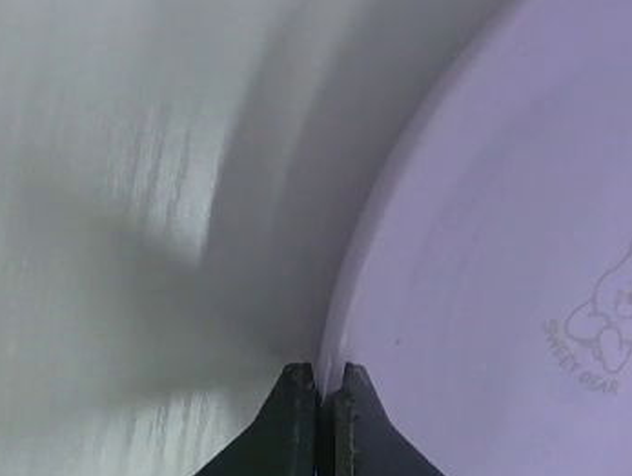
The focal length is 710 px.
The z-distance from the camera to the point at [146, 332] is 0.132 m.
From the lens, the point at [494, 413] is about 0.173 m away.
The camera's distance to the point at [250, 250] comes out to 0.137 m.
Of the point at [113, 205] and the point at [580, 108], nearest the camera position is the point at [113, 205].
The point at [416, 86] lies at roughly 0.145 m from the camera.
